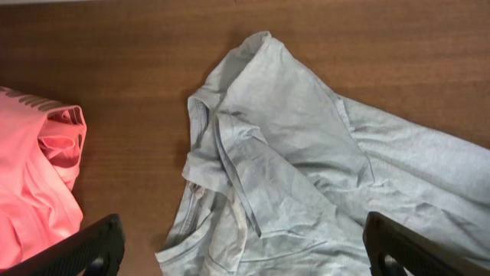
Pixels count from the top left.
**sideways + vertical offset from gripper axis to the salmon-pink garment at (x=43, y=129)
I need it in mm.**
221 mm to the left, 37 mm down.

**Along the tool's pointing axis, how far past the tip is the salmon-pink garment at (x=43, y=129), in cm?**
17.5 cm.

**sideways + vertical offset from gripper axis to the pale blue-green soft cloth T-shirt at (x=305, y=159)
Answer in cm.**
7.0 cm to the right, 7.8 cm down.

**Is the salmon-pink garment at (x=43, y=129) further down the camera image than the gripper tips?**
No.

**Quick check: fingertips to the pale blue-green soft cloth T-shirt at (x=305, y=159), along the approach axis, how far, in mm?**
179 mm.

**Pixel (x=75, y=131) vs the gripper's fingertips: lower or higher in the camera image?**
Higher.

